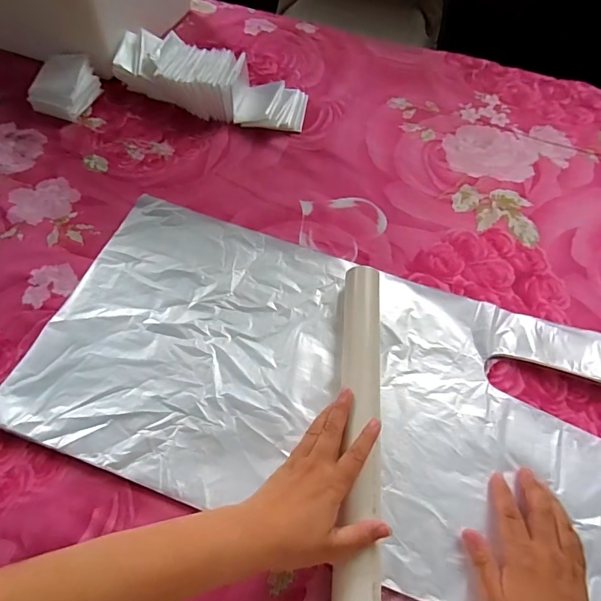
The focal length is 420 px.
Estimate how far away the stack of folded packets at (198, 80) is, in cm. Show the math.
Edges: (116, 53), (305, 112)
Real size ≈ 30.5 cm
Size in the image = sqrt((305 - 116)^2 + (112 - 53)^2) = 198 px
Depth = focal length * real size / size in the image = 420 * 30.5 / 198 = 64.7 cm
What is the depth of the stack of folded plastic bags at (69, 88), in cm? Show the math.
Edges: (28, 90), (102, 90)
Real size ≈ 11.0 cm
Size in the image = 102 - 28 = 74 px
Depth = focal length * real size / size in the image = 420 * 11.0 / 74 = 62.4 cm
